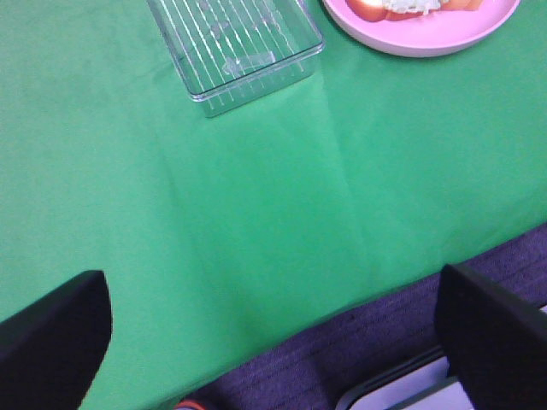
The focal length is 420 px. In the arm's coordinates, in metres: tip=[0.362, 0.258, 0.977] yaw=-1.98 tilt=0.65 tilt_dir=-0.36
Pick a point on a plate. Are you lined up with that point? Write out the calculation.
Plate: pixel (439, 33)
Going straight down, the gripper lands at: (274, 307)
Offset right in the picture ≈ 0.165 m
Offset up in the picture ≈ 0.272 m
Picture right, in the arm's axes = (cos(yaw), sin(yaw)) = (cos(-1.98), sin(-1.98)) = (-0.398, -0.917)
Picture up, in the arm's axes = (-sin(yaw), cos(yaw)) = (0.917, -0.398)
Move = offset right × picture right + offset up × picture up = 0.165 × (-0.398, -0.917) + 0.272 × (0.917, -0.398) = (0.184, -0.260) m
Goal = tip + move = (0.362, 0.258) + (0.184, -0.260) = (0.546, -0.002) m
Length of the move = √(0.184² + (-0.260)²) = 0.319 m
Lined up (within 0.02 m)? 0.319 ≥ 0.02, so no
